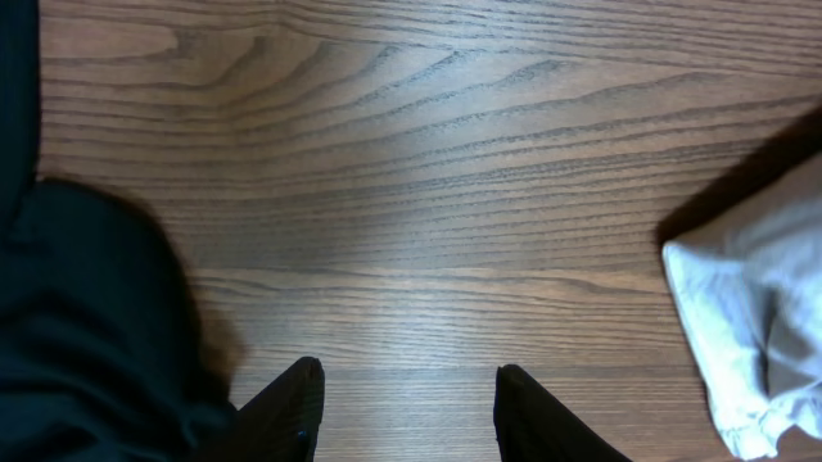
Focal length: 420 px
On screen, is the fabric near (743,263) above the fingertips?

yes

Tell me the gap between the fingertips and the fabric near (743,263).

9.9 inches

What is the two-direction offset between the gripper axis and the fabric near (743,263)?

right 7.9 inches / down 2.1 inches

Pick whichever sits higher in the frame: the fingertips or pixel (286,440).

the fingertips

